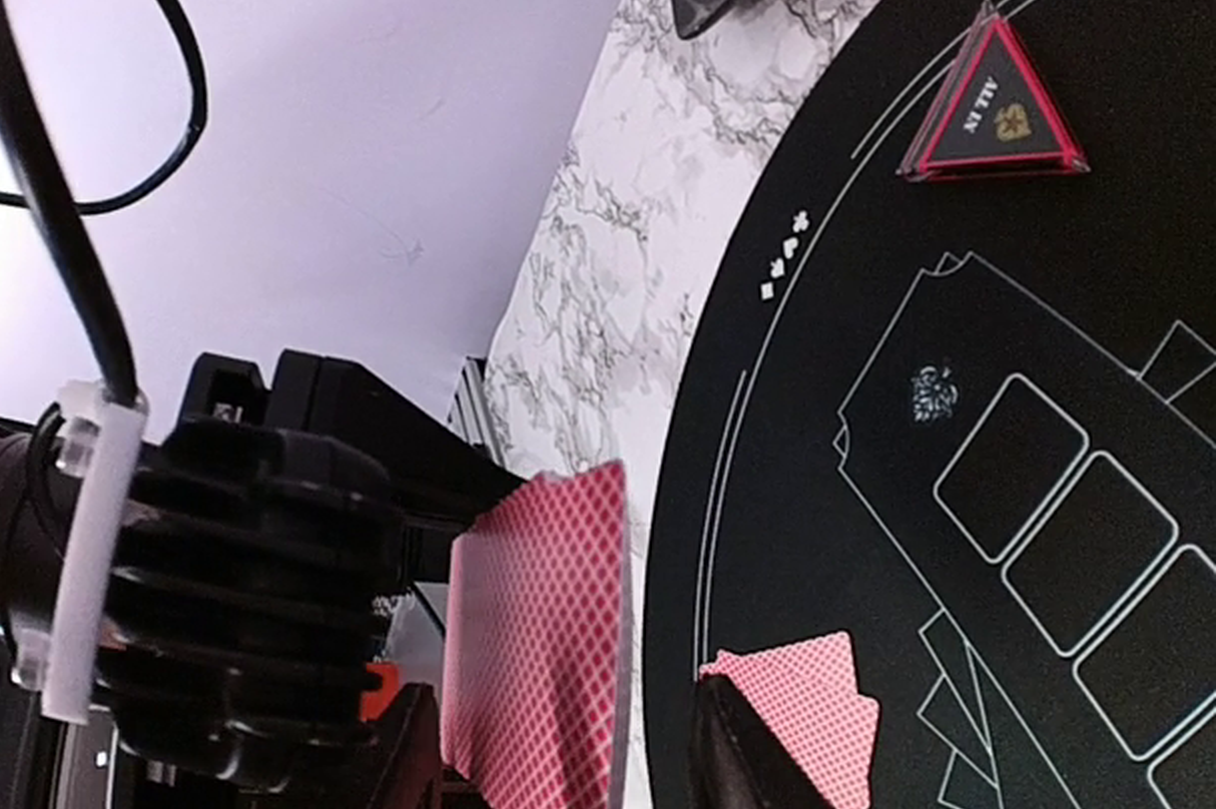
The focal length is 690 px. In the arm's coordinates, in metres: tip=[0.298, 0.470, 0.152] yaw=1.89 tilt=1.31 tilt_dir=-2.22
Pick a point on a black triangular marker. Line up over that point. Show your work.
Black triangular marker: at (994, 107)
Spot straight below the gripper: (580, 712)
Offset right in the image: about 0.046 m
Offset up in the image: about 0.151 m
Image right, in the arm's axes = (cos(yaw), sin(yaw)) = (cos(1.89), sin(1.89)) = (-0.314, 0.949)
Image up, in the arm's axes = (-sin(yaw), cos(yaw)) = (-0.949, -0.314)
Move = offset right * image right + offset up * image up = 0.046 * (-0.314, 0.949) + 0.151 * (-0.949, -0.314) = (-0.158, -0.004) m
Target = tip + move = (0.298, 0.470) + (-0.158, -0.004) = (0.140, 0.466) m
Length of the move = sqrt((-0.158)^2 + (-0.004)^2) = 0.158 m
Lined up already (within 0.02 m)? 0.158 >= 0.02, so no
